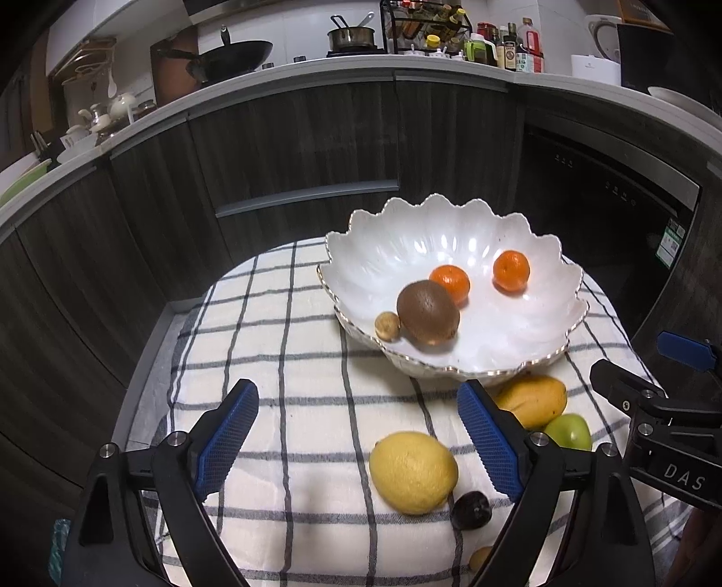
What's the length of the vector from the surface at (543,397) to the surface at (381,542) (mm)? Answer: About 165 mm
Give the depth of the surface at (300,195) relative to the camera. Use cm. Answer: About 77.7 cm
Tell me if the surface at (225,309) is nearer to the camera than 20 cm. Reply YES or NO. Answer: NO
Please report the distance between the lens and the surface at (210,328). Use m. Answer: About 0.309 m
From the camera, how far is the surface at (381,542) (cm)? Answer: About 14.2 cm
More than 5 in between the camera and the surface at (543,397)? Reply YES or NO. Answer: YES
